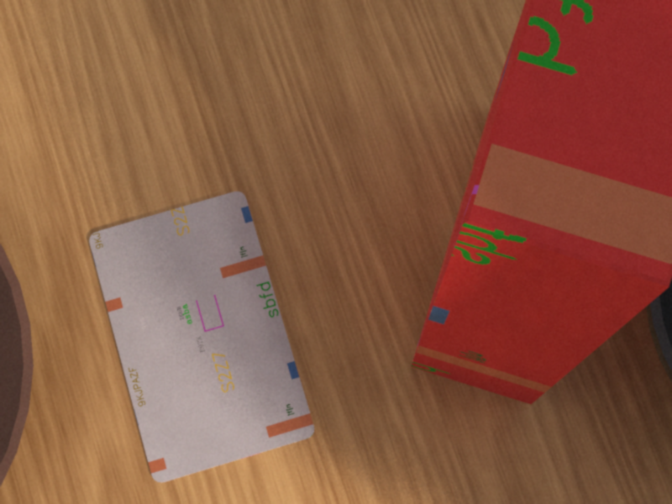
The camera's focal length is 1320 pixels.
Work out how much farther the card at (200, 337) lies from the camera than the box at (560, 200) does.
18 centimetres
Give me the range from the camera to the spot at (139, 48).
46 centimetres
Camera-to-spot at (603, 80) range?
26 centimetres
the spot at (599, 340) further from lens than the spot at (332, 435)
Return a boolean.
false
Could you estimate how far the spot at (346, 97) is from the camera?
45 centimetres
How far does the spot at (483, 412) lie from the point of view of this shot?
43 centimetres
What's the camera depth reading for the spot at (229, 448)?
42 centimetres
